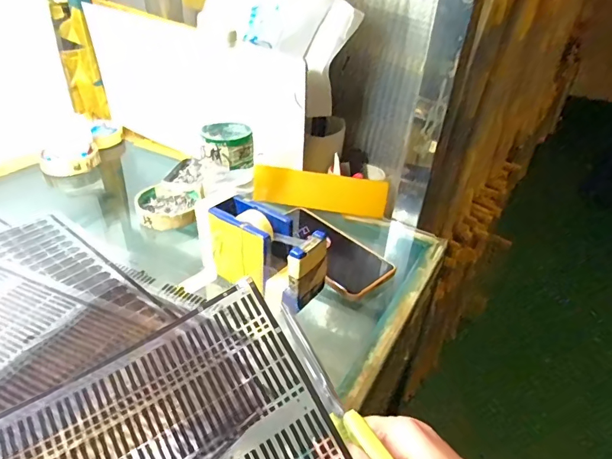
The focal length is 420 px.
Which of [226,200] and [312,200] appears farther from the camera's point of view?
[312,200]

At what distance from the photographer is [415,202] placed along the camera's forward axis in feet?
1.794

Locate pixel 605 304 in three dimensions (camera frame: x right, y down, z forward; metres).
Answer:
(1.028, 0.257, 1.452)

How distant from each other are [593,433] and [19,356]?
1.482m

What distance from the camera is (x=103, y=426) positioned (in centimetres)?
33.9

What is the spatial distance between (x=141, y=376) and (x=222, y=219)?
15.5cm

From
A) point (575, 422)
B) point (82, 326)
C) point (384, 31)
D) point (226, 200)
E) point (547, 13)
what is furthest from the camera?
point (575, 422)

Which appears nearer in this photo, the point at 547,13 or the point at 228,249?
the point at 228,249

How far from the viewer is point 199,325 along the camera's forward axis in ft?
1.215

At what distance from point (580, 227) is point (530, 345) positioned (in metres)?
0.476

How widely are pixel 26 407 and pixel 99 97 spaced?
0.588 metres

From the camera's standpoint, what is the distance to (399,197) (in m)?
0.559

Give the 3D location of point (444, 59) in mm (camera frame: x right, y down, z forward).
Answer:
(149, -183, 456)

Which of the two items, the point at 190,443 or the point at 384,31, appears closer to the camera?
the point at 190,443

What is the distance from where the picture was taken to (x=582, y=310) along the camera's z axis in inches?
58.44

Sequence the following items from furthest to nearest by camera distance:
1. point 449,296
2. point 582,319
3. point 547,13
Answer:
point 582,319 → point 449,296 → point 547,13

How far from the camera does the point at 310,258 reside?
1.262 ft

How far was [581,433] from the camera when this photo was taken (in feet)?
4.119

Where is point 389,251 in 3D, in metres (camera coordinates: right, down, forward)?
(0.117, 0.030, 0.592)

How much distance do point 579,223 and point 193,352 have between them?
5.148ft

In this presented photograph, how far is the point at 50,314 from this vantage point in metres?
0.402

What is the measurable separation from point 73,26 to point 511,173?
1.428 meters

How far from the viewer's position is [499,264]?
1.335m
